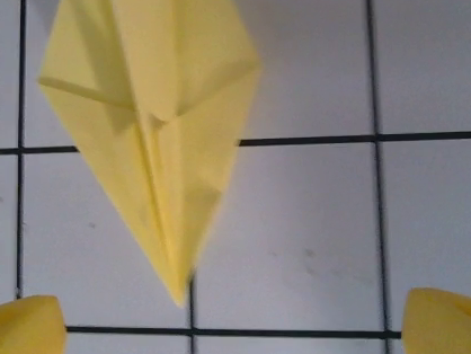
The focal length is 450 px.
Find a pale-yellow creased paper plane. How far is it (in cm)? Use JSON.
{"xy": [151, 68], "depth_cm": 22.5}
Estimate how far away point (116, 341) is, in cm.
24.1
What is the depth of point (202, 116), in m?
0.24
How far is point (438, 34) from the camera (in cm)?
23.3
